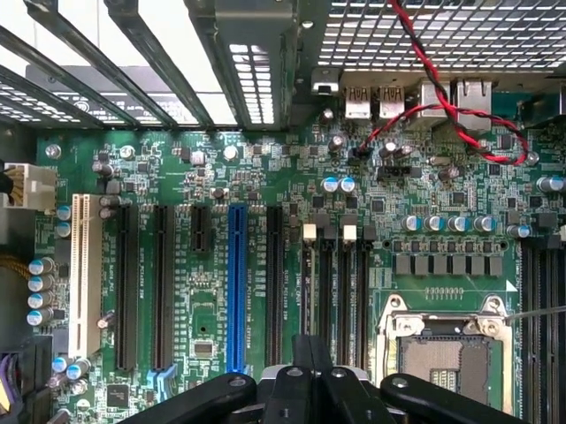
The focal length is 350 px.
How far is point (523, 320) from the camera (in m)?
0.194
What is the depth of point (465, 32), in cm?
13.0
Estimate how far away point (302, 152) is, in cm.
19.7
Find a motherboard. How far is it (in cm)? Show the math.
Position in the image: (199, 247)
Edges: (53, 273), (524, 264)
Size in the image = √((524 - 53)² + (273 - 264)²) = 471 px
Physical size ≈ 26.6 cm
Distance from the camera = focal length · physical size / size in the image = 350 · 26.6 / 471 = 19.8 cm
